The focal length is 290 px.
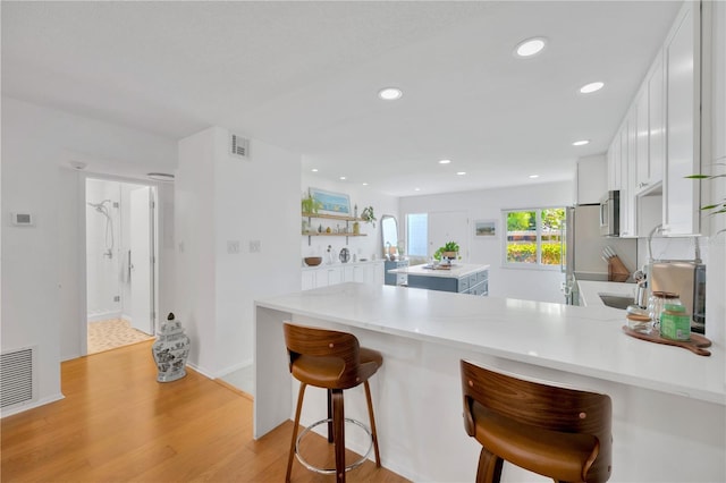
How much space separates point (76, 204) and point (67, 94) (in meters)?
1.55

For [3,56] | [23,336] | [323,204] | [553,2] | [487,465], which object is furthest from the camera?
[323,204]

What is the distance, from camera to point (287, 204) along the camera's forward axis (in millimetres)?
3549

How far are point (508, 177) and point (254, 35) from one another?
474cm

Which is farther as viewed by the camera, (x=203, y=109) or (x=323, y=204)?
(x=323, y=204)

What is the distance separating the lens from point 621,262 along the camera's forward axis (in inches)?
128

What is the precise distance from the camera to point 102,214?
462 centimetres

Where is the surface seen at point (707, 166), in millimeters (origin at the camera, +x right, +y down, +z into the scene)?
(1340, -294, 1143)

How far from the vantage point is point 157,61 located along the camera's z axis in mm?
1758

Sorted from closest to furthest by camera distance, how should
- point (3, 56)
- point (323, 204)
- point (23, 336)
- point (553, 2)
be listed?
point (553, 2), point (3, 56), point (23, 336), point (323, 204)

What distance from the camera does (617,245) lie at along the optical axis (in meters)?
3.32

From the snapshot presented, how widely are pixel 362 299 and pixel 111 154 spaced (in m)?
2.74

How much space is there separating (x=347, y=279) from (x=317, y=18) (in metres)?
4.52

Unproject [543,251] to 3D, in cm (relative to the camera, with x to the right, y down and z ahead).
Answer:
(356, 19, 577)

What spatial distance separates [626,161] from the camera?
2.33m

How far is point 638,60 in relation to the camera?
5.66 ft

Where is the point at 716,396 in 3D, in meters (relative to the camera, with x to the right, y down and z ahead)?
(0.89, 0.39, 0.74)

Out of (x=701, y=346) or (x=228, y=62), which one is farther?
(x=228, y=62)

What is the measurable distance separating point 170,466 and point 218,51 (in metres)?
2.39

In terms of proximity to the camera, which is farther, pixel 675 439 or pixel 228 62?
pixel 228 62

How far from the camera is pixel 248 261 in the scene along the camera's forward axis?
122 inches

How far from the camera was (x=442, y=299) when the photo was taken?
1.85 m

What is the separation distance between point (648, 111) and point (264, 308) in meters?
2.68
